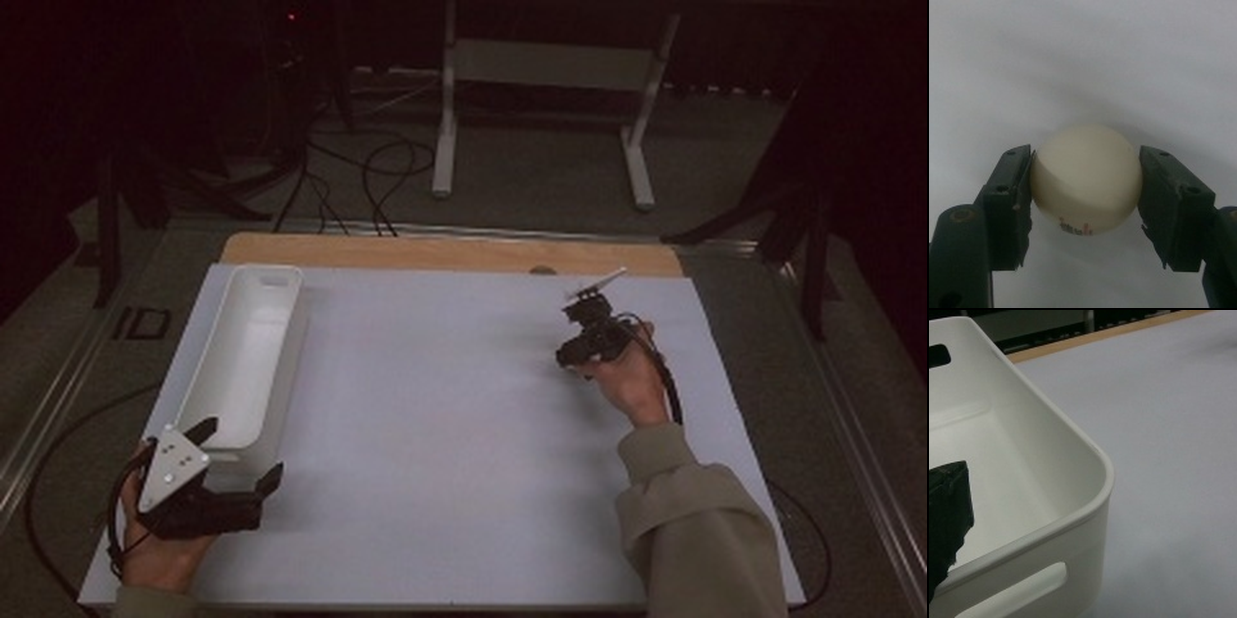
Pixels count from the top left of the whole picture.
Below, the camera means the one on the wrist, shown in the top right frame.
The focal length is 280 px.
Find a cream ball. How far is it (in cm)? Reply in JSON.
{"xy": [1087, 177], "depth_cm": 8.4}
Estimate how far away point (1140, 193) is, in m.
0.095
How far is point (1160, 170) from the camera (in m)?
0.086
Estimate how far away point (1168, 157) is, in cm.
9.4
